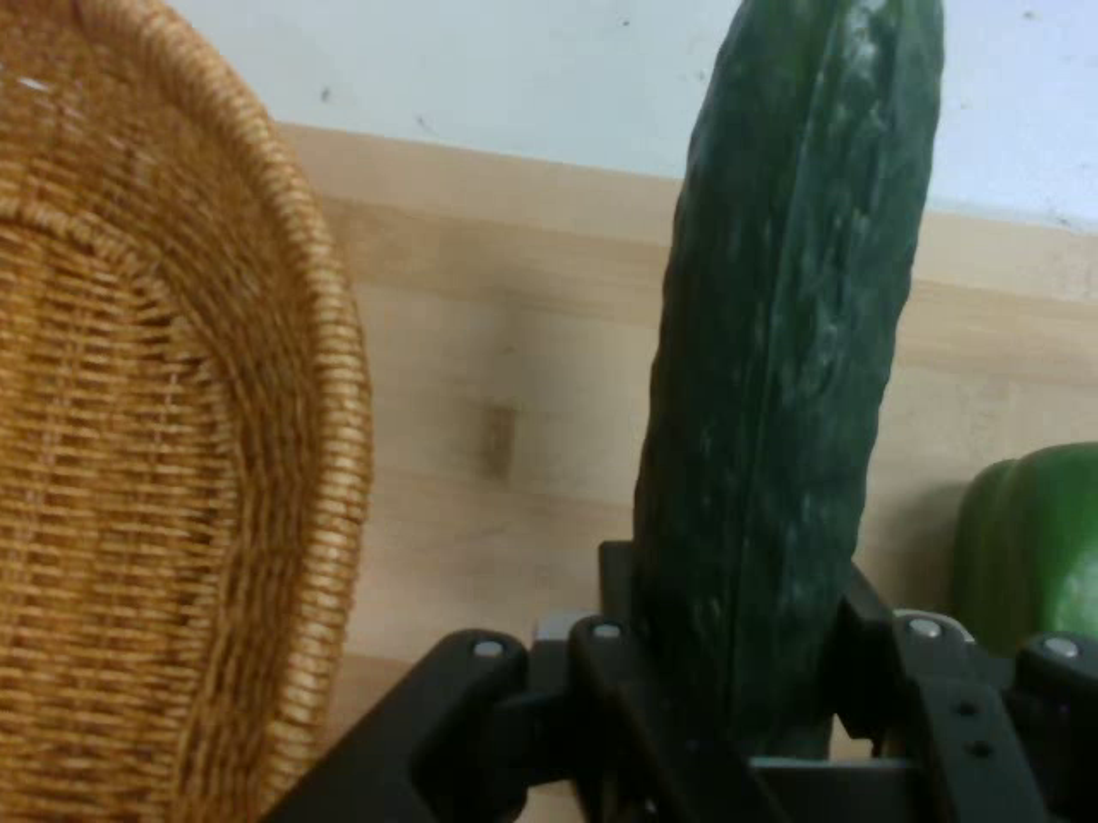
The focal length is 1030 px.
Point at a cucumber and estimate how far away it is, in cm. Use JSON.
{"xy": [786, 283], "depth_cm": 13.0}
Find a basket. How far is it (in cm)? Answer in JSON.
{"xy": [184, 390], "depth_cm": 26.6}
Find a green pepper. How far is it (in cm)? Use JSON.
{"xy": [1026, 527], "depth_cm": 21.5}
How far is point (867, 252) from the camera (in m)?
0.13
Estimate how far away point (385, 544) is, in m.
0.26
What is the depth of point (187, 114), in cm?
22.4
